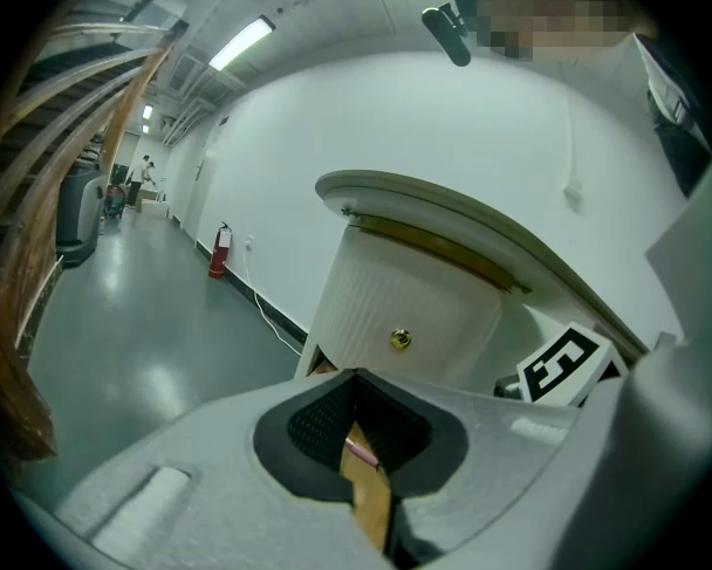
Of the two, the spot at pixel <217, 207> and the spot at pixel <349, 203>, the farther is the spot at pixel <217, 207>.
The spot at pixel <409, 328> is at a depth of 21.8 cm.
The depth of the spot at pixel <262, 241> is 116.6 cm.
